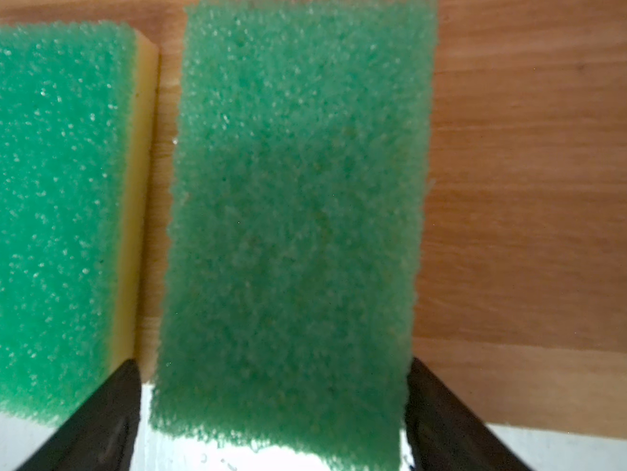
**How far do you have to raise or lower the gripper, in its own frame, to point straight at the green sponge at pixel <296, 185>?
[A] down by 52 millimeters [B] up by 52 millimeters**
B

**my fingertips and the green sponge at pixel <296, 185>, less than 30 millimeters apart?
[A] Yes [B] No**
B

